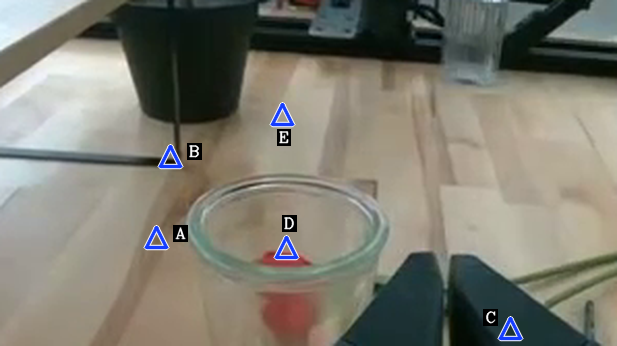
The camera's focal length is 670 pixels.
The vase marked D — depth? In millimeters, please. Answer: The vase marked D has a depth from the camera of 172 mm.
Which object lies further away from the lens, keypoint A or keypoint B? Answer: Comparing keypoint B and keypoint A, the more distant object is keypoint B.
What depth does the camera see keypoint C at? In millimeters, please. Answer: From the lens, keypoint C is about 76 mm away.
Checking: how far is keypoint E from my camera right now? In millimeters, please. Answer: Seen from the camera, keypoint E lies at a depth of 562 mm.
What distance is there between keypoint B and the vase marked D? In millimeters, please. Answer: From keypoint B to the vase marked D it is 332 mm.
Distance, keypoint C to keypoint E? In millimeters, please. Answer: The Euclidean distance from keypoint C to keypoint E measures 492 mm.
